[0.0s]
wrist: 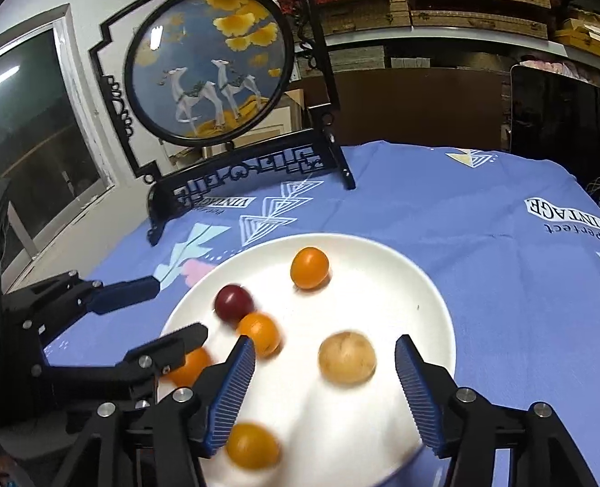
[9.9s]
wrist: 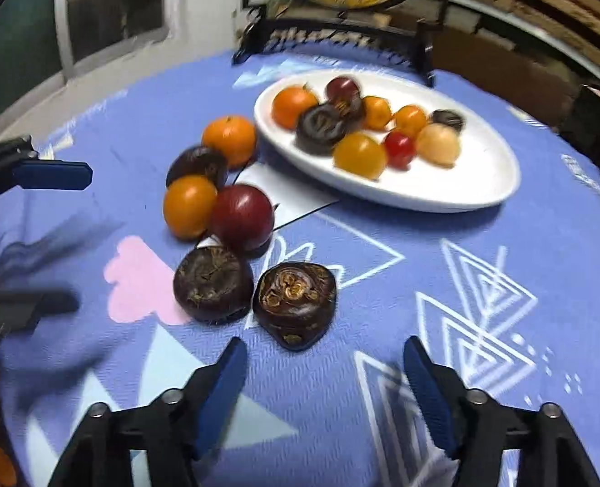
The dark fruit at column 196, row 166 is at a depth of 17.1 centimeters.
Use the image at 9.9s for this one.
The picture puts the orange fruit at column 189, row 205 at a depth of 15.3 centimeters.
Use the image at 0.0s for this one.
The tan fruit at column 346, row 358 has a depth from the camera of 17.8 centimeters.
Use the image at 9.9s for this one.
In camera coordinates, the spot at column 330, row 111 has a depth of 21.0 centimeters.
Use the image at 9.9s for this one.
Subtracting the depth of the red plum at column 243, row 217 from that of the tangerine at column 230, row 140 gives 5.4 centimeters.
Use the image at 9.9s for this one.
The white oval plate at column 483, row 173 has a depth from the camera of 21.9 centimeters.
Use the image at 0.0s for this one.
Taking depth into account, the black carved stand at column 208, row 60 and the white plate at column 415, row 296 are 46.1 centimeters apart.
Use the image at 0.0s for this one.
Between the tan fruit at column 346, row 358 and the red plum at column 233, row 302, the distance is 11.6 centimeters.
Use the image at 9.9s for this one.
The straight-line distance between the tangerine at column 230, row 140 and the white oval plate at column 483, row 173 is 22.7 centimeters.
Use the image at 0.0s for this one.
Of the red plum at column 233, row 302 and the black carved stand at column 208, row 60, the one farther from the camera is the black carved stand.
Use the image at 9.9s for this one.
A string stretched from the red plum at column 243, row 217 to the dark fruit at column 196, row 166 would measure 5.9 centimeters.
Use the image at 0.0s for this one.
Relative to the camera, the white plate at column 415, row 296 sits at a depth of 22.1 centimeters.
